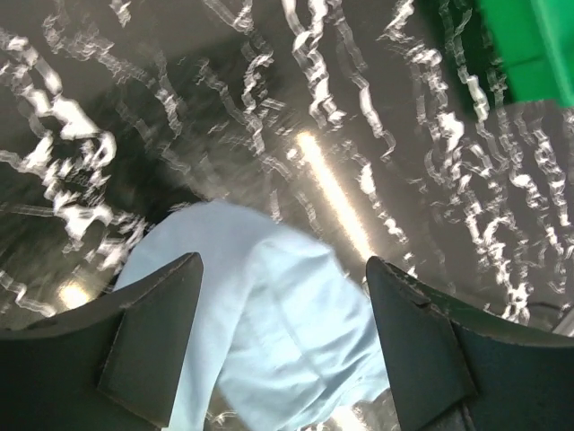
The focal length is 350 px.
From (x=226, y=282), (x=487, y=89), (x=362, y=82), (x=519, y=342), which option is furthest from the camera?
(x=487, y=89)

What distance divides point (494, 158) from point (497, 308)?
0.634ft

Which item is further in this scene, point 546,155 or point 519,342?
point 546,155

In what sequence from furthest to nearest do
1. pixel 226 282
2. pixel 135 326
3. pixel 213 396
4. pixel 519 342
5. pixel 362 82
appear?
pixel 362 82, pixel 213 396, pixel 226 282, pixel 135 326, pixel 519 342

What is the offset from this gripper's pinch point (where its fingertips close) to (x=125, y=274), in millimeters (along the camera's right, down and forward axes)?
(-108, 18, 85)

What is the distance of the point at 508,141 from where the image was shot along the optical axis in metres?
0.423

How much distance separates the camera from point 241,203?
296 mm

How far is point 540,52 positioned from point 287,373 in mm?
401

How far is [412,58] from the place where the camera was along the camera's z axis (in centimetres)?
35.0

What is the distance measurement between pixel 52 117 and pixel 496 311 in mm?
518

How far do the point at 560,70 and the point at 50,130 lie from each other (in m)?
0.463

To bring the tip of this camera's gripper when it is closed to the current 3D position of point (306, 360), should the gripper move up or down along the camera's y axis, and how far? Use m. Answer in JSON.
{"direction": "down", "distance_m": 0.098}

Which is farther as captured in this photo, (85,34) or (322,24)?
(322,24)

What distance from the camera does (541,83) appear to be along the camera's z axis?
0.379 metres

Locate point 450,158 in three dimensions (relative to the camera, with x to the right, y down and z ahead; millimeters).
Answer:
(181, -67, 387)

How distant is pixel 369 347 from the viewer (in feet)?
1.025

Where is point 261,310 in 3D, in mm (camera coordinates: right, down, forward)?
(-19, 63, 241)

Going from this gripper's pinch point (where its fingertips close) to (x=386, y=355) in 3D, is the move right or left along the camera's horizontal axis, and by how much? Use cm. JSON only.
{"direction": "right", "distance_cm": 3.7}

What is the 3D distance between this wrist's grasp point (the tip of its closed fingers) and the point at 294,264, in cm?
8.8

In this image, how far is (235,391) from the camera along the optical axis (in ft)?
0.905

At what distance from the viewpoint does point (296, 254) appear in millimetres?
228

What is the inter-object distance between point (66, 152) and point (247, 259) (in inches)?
6.01

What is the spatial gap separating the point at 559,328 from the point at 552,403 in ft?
1.994

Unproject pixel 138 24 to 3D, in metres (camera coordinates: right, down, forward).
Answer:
(-0.108, -0.140, 0.249)

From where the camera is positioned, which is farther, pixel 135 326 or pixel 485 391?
pixel 135 326

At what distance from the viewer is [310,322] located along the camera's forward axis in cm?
27.9

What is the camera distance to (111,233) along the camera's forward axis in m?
0.257
